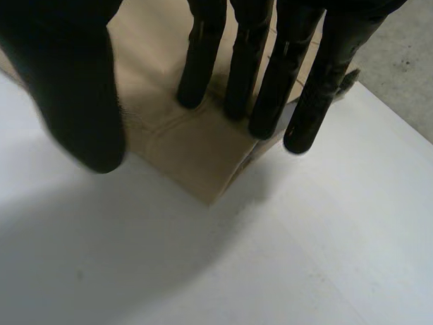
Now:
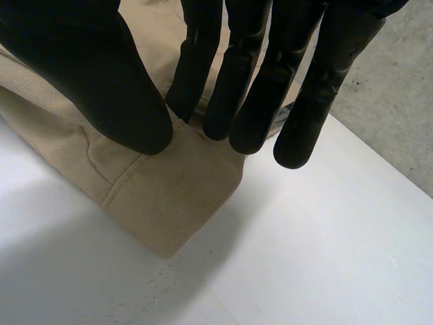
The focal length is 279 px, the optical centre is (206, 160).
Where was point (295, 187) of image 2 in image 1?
[347, 154]
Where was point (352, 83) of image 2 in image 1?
[402, 63]
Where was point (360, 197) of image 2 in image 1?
[407, 172]
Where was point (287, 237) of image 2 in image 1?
[343, 195]
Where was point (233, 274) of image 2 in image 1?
[300, 216]
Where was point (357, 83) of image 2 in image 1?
[407, 63]
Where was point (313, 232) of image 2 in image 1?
[366, 194]
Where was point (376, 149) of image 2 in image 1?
[422, 131]
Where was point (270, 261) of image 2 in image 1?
[330, 212]
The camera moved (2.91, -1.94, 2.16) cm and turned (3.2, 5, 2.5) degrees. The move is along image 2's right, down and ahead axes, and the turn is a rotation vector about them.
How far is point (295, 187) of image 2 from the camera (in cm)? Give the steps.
Match in image 1: (347, 154)
Lens distortion: small
With the camera's turn undone = (347, 154) rotated by (-3.2, -5, -2.5) degrees = (318, 164)
Parallax in x = 318 − 295 = 23 px
Pixels from centre = 318 − 206 = 112 px
Depth = (focal length × move right − pixels from centre × move ahead) / parallax = (279 × 2.91 − 112 × 2.16) / 23 = (811.89 − 241.92) / 23 = 569.97 / 23 = 24.8 cm
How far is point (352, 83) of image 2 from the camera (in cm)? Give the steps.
Match in image 1: (402, 63)
Lens distortion: small
With the camera's turn undone = (402, 63) rotated by (-3.2, -5, -2.5) degrees = (361, 77)
Parallax in x = 361 − 352 = 9 px, too small to triangulate
Estimated depth ≈ 55.3 cm
